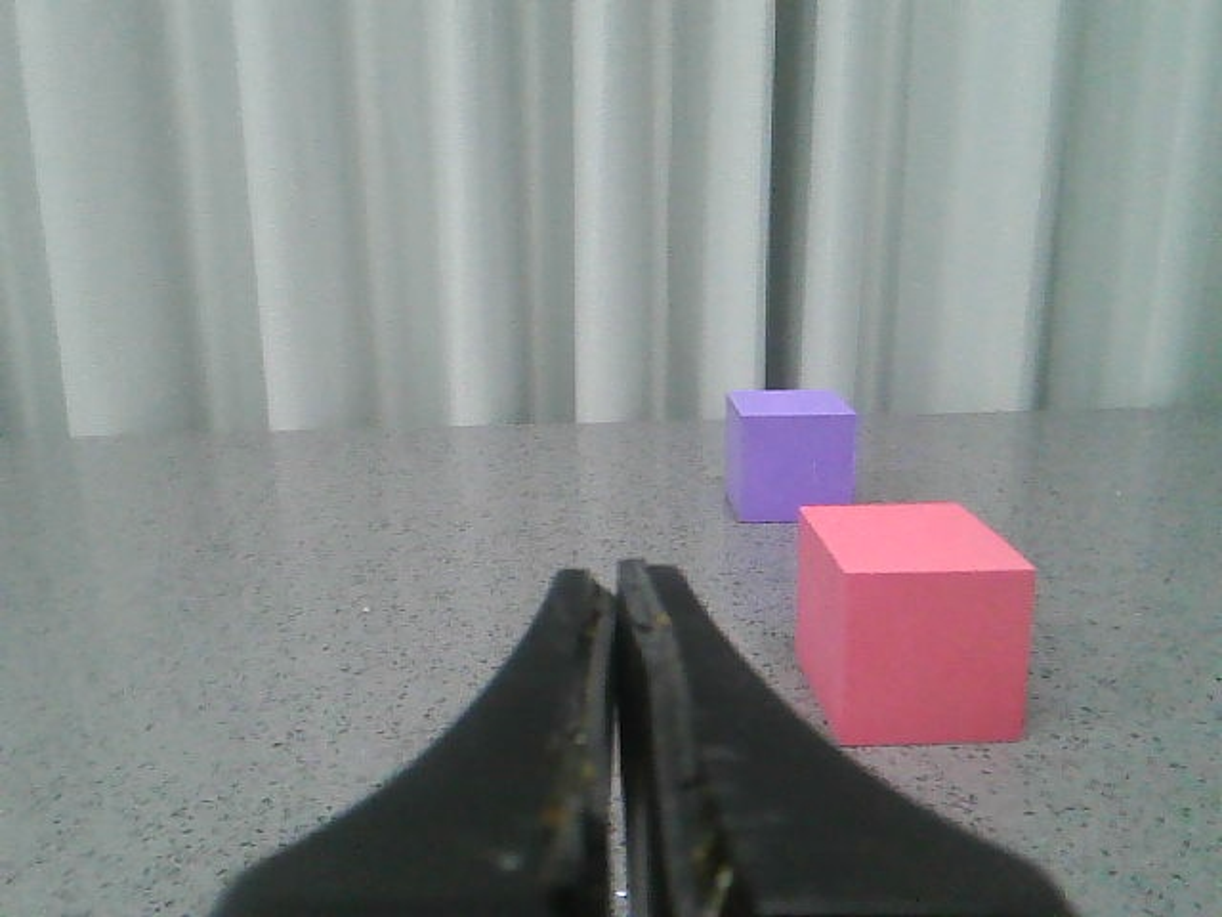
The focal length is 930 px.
If the camera may only move in a straight line, which of the pinkish-red block located at (913, 593) or the purple cube located at (791, 440) is the shorter trip to bump?
Answer:
The pinkish-red block
Suppose you skip the purple cube located at (791, 440) except when it is nearer the camera than the pinkish-red block located at (913, 593). Do you skip the purple cube located at (791, 440)?
Answer:
Yes
